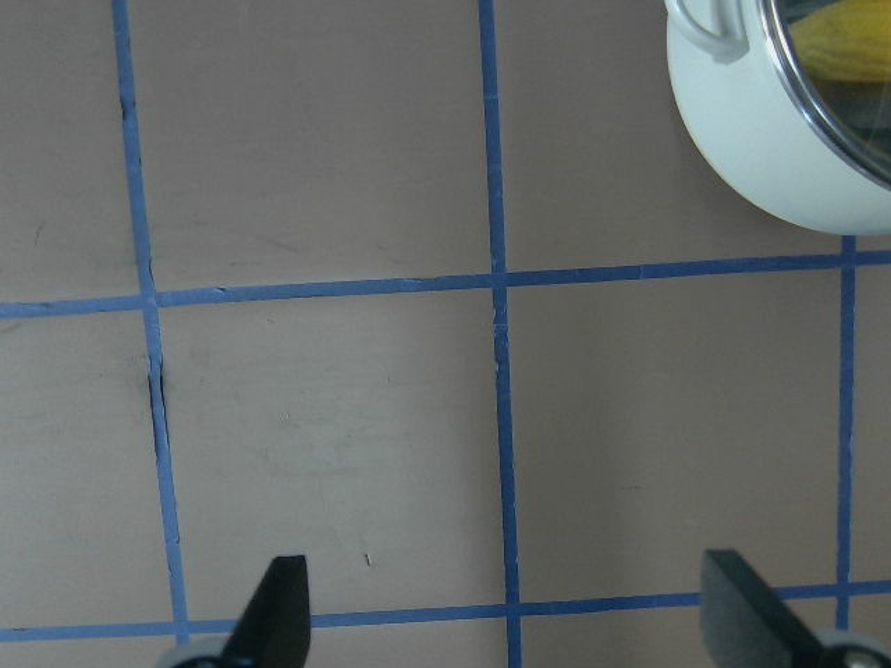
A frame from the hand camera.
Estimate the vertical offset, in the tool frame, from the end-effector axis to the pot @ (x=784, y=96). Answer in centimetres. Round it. 15 centimetres up
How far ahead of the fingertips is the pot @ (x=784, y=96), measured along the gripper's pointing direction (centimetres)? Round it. Approximately 16 centimetres
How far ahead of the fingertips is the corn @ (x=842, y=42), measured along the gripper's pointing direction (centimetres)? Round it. Approximately 20 centimetres
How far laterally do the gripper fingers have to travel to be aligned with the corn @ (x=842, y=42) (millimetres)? 196 millimetres right
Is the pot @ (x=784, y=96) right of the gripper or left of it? Right
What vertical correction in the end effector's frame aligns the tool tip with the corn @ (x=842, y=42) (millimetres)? 194 millimetres up
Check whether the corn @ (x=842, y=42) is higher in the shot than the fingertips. Yes
